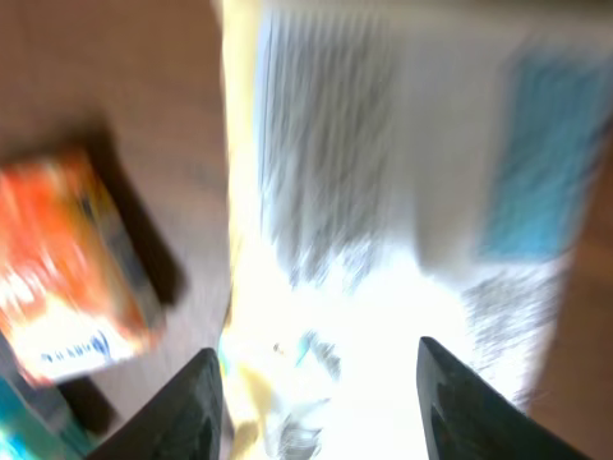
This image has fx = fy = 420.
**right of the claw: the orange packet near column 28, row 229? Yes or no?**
no

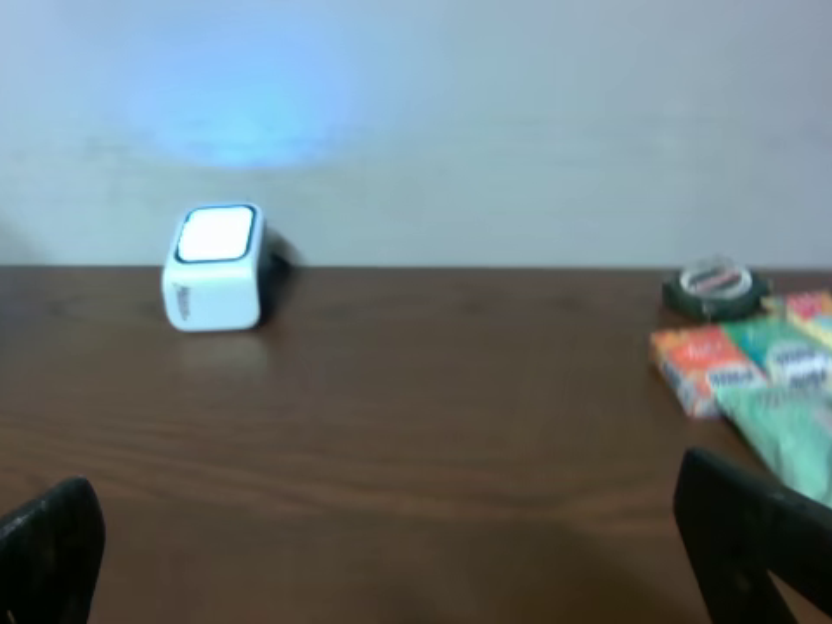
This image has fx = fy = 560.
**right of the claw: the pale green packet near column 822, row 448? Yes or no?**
yes

